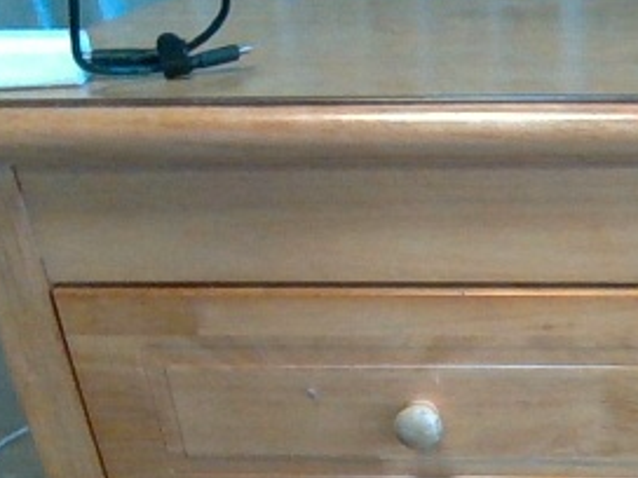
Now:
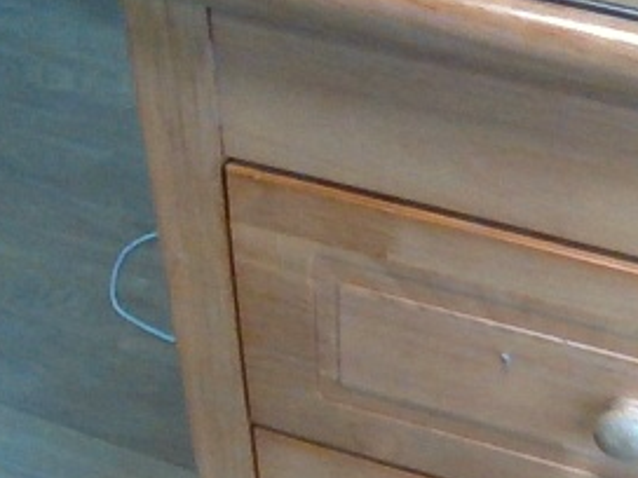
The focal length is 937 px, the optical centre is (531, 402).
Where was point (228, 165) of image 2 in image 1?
[54, 289]
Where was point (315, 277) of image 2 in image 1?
[145, 365]
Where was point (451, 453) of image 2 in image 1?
out of view
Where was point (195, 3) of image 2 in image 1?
[2, 164]
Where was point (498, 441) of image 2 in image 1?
[328, 469]
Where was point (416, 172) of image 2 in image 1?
[203, 257]
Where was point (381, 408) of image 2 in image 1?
[226, 468]
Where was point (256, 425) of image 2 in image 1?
out of view
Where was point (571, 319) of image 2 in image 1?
[353, 346]
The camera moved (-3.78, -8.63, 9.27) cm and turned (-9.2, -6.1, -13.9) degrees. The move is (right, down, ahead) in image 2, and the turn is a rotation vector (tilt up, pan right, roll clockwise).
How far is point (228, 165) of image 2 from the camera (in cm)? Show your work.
In image 1: (54, 289)
Lens distortion: small
With the camera's turn undone = (54, 289) rotated by (9.2, 6.1, 13.9) degrees = (214, 41)
Parallax in y = 41 - 165 = -124 px
Pixels from centre = 41 - 402 = -361 px
Depth = (focal length * move down - pixels from centre * move ahead) / parallax = (937 * (-8.63) - (-361) * 9.27) / (-124) = (-8086.31 - (-3346.47)) / (-124) = -4739.84 / (-124) = 38.2 cm
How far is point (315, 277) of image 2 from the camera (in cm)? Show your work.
In image 1: (145, 365)
Lens distortion: small
With the camera's turn undone = (145, 365) rotated by (9.2, 6.1, 13.9) degrees = (286, 138)
Parallax in y = 138 - 277 = -139 px
Pixels from centre = 138 - 402 = -264 px
Depth = (focal length * move down - pixels from centre * move ahead) / parallax = (937 * (-8.63) - (-264) * 9.27) / (-139) = (-8086.31 - (-2447.28)) / (-139) = -5639.03 / (-139) = 40.6 cm
